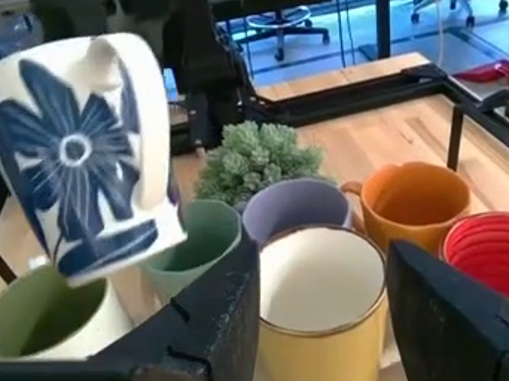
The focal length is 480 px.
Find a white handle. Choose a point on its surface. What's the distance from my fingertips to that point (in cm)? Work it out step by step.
Where the fingertips would meet: pixel (326, 261), depth: about 10.9 cm
White handle: pixel (119, 49), depth: about 17.4 cm
Ahead = object depth - fingertip depth = 17.4 - 10.9 = 6.5 cm
Right of the fingertips: about -6.8 cm
Down from the fingertips: about -6.5 cm
Distance = sqrt(ahead^2 + right^2 + down^2) = sqrt(6.5^2 + (-6.8)^2 + (-6.5)^2) = 11.4 cm
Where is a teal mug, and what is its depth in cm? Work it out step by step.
Location: (206, 213)
Edges: (145, 277), (232, 209)
Apparent size = sqrt((232 - 145)^2 + (277 - 209)^2) = 110 px
Actual size: about 8.8 cm
Depth = focal length * actual size / apparent size = 480 * 8.8 / 110 = 38.4 cm
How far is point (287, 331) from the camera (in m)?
0.275
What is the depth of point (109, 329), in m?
0.352
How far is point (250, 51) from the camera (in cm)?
344.0
